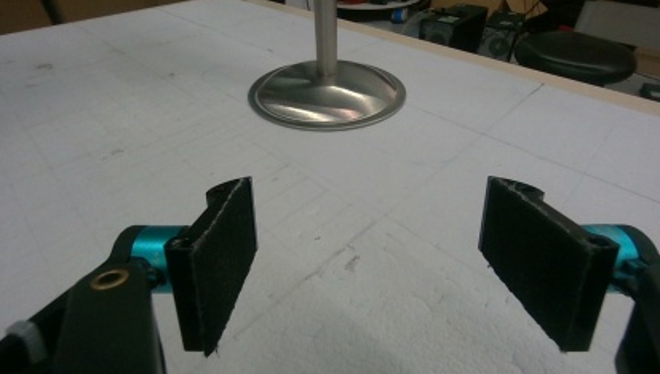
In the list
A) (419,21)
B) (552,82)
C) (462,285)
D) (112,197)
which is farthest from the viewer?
(419,21)

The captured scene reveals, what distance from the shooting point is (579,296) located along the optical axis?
0.067 metres

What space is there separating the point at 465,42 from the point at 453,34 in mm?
135

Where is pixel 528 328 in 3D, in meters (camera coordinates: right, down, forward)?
(0.085, 0.061, 0.148)

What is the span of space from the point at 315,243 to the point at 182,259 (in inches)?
4.77

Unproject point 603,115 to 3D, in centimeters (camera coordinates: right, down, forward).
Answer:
(22.9, -6.0, 28.8)

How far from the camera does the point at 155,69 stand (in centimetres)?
38.2

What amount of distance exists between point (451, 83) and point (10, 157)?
374 millimetres

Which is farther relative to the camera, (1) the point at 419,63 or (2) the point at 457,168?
(1) the point at 419,63

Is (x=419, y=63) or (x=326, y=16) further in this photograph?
(x=419, y=63)

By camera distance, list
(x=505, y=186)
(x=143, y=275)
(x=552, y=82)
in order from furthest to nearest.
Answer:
1. (x=552, y=82)
2. (x=505, y=186)
3. (x=143, y=275)

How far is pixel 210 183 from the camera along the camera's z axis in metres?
0.228

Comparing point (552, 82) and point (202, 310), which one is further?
point (552, 82)

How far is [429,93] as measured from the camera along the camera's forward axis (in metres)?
0.325

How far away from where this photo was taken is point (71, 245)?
0.620ft

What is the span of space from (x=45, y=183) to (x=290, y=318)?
19.8 centimetres

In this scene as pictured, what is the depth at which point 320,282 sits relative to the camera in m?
0.168

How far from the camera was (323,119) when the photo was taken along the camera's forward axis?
28.1 cm

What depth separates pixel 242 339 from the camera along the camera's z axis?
0.481 feet

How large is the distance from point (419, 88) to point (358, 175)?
0.149m

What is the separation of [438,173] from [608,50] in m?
1.101

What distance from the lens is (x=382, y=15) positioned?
2.680 m

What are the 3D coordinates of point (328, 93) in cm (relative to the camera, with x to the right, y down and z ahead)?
(-0.1, -8.1, 30.3)
